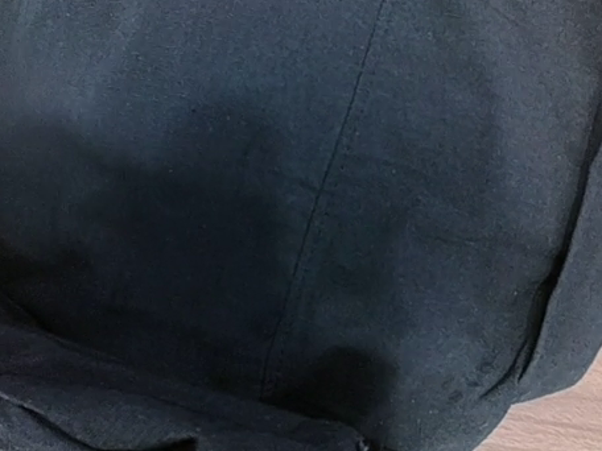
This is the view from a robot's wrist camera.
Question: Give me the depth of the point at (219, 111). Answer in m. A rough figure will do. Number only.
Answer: 0.14

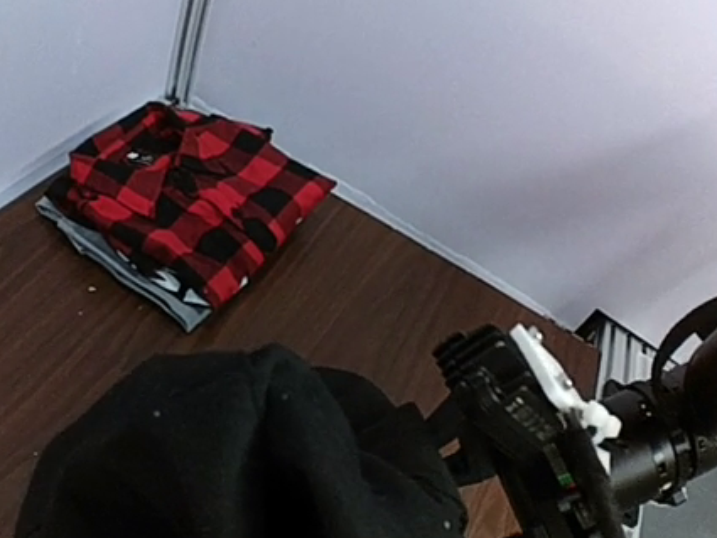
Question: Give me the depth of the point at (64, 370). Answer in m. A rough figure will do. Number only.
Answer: 0.46

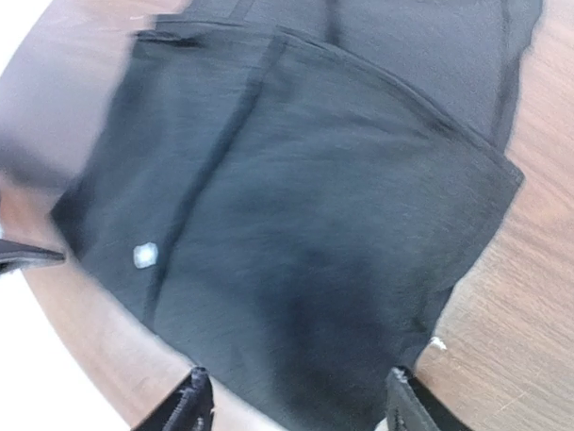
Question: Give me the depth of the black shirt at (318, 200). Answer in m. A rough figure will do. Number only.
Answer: 0.17

